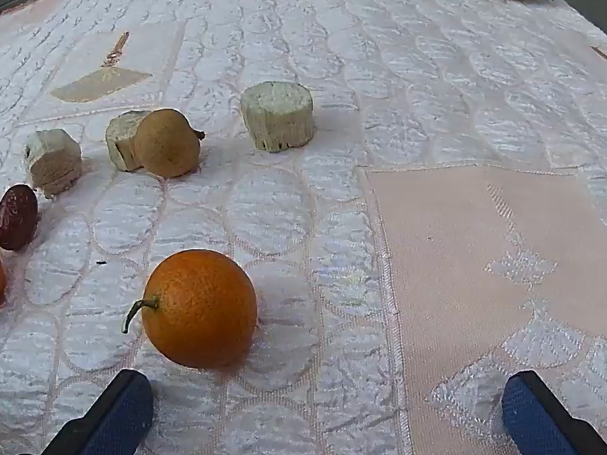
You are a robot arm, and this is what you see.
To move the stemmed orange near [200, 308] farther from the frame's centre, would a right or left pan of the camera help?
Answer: right
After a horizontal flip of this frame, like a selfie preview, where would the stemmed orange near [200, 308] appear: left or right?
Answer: right
